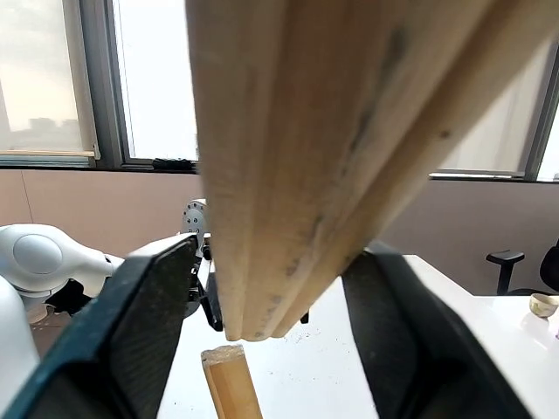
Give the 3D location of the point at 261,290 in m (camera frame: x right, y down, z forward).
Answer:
(-0.005, 0.025, 0.101)

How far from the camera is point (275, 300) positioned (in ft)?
0.352

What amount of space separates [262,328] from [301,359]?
0.410 meters

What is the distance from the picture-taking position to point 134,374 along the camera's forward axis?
0.061 m

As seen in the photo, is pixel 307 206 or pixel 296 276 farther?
pixel 296 276

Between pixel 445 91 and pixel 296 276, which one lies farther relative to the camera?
pixel 296 276

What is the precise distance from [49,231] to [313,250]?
1.179 ft

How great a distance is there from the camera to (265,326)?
0.135 meters

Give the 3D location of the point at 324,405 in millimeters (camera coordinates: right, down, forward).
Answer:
(75, 280, 411)

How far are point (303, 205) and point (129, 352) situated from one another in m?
0.052

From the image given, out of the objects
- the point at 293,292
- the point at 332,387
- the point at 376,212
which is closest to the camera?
the point at 376,212

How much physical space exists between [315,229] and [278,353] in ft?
1.634

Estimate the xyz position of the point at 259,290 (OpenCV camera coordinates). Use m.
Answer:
(-0.006, 0.025, 0.101)

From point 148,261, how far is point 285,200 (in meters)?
0.041

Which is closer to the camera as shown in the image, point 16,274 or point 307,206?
point 307,206

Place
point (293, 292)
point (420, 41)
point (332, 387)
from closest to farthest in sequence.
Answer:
1. point (420, 41)
2. point (293, 292)
3. point (332, 387)

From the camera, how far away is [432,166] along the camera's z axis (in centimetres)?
6.1

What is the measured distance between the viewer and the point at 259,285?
9.8 centimetres

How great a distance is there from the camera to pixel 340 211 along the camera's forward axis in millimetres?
68

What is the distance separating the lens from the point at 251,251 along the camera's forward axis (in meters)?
0.082

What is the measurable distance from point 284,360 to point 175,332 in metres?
0.463

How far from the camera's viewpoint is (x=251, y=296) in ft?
0.350

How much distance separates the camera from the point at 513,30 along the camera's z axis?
4.2 cm
